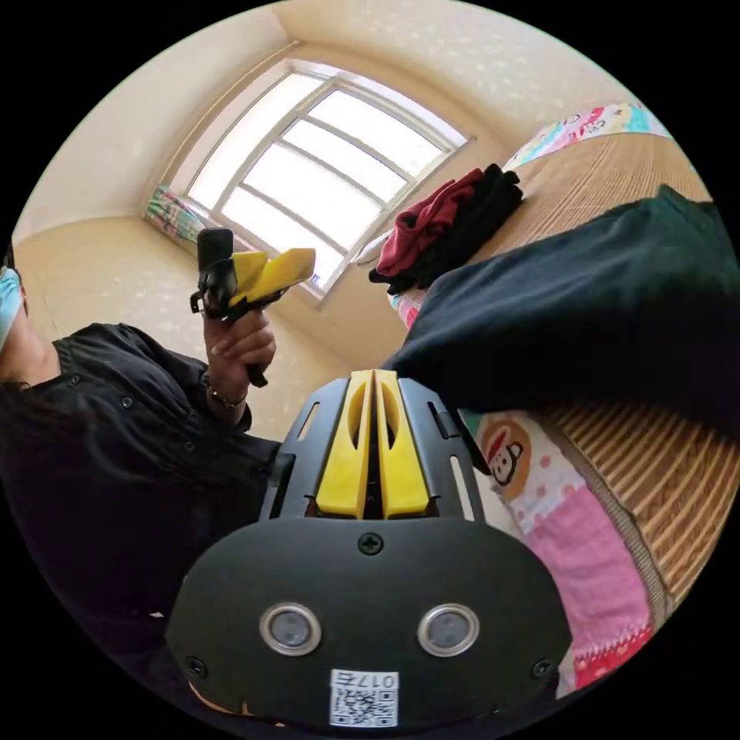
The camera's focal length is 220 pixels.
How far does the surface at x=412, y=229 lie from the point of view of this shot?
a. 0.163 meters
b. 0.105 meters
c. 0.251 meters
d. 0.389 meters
d.
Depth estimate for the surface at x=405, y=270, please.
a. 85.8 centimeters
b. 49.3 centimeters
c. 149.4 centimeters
b.
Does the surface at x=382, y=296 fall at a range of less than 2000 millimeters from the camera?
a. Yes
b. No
a.
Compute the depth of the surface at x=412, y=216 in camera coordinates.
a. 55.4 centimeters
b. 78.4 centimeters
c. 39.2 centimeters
c.
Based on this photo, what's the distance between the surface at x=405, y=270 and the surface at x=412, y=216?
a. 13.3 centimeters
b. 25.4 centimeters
a.
